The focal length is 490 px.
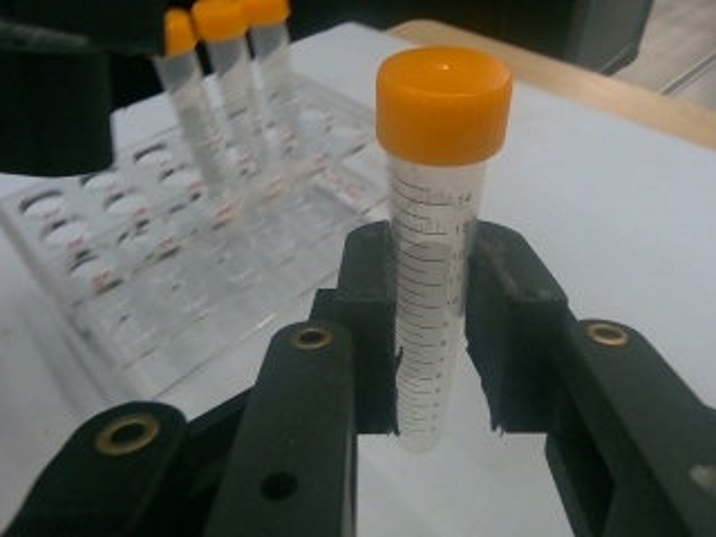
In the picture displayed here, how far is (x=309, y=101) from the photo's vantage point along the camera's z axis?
0.249 metres

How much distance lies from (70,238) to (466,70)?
17.5 centimetres

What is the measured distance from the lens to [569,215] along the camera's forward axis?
0.278 metres

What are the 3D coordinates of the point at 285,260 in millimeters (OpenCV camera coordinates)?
(-33, -4, 231)

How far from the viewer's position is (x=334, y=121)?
236 millimetres

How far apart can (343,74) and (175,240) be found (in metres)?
0.293

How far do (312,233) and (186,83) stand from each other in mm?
86

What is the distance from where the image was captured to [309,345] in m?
0.070

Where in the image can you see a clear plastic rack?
(162,262)

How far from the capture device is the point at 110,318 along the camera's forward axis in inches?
7.75

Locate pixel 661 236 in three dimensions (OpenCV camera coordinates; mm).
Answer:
(171, -18, 260)

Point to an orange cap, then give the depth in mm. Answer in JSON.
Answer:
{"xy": [441, 112], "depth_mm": 63}

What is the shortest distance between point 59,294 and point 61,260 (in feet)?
0.055

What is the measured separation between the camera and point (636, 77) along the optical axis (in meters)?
1.795

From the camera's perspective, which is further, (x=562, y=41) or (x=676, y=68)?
(x=676, y=68)

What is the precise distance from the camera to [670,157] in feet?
1.016

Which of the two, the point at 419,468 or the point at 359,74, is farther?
the point at 359,74

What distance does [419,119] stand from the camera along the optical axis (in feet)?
0.208

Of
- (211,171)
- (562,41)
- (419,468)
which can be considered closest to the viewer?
(419,468)
